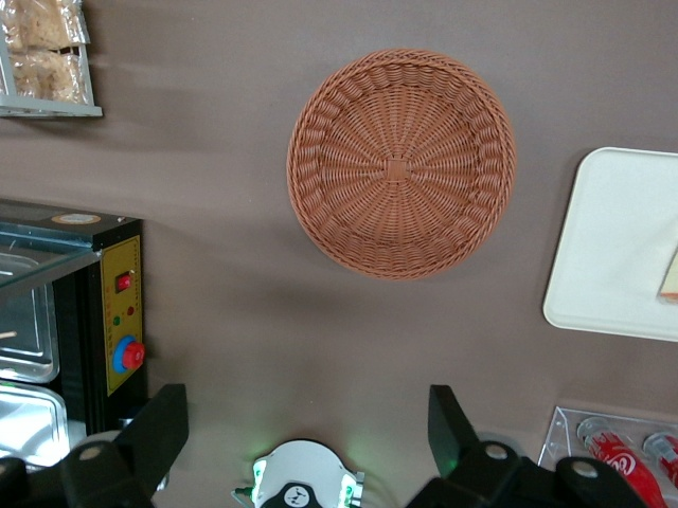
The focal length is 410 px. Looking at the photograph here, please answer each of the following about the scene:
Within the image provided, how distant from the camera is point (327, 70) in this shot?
55.2 centimetres

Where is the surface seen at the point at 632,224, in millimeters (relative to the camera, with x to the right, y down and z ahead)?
(408, -49, 572)

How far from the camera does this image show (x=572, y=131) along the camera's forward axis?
0.545 metres

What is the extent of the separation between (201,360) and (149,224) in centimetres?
24.2

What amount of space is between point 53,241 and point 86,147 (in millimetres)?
173

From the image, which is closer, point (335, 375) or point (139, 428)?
point (139, 428)

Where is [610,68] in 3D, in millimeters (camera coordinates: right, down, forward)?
(343, -244, 520)

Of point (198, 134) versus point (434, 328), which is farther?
point (434, 328)

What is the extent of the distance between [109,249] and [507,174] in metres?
0.535

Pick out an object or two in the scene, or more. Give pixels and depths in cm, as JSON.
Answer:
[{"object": "basket", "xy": [399, 178], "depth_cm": 57.3}]

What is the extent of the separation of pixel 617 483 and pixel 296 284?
0.569m

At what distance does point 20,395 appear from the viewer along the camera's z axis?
0.611 meters

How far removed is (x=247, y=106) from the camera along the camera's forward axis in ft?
1.888

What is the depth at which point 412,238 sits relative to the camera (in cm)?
59.3

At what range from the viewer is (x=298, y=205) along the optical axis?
1.820 feet

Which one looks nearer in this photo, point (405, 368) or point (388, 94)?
point (388, 94)

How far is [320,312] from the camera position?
655mm

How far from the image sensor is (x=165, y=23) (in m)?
0.555
